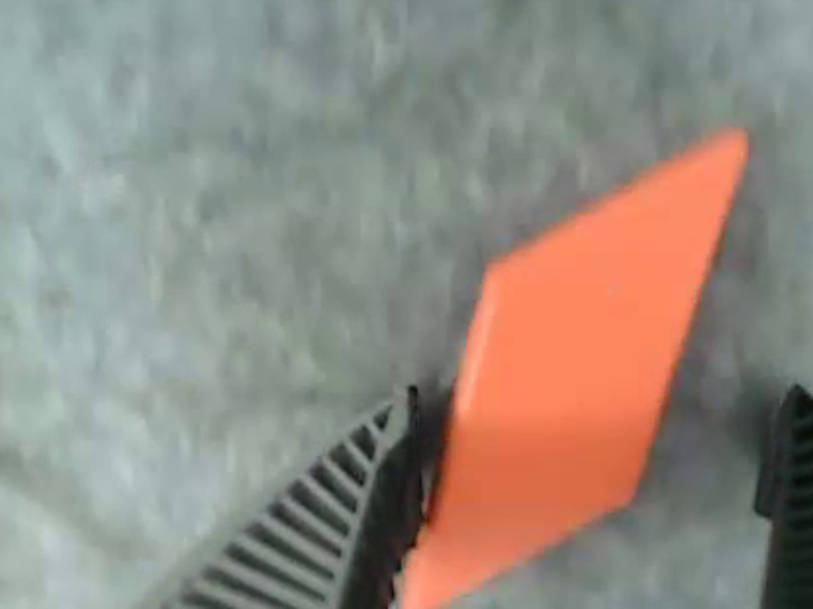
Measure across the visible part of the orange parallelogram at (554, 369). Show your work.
Actual span: about 2.7 cm
Edges: (467, 340), (663, 405)
Span in the image = sqrt((663 - 467)^2 + (405 - 340)^2) = 206 px
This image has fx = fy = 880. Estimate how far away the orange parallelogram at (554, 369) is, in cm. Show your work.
Depth = focal length * actual span / span in the image = 880 * 2.7 / 206 = 11.5 cm
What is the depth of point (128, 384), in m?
0.120
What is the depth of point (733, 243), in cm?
11.8
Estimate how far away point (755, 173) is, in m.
0.117
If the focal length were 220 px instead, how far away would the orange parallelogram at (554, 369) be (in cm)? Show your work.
Depth = focal length * actual span / span in the image = 220 * 2.7 / 206 = 2.9 cm
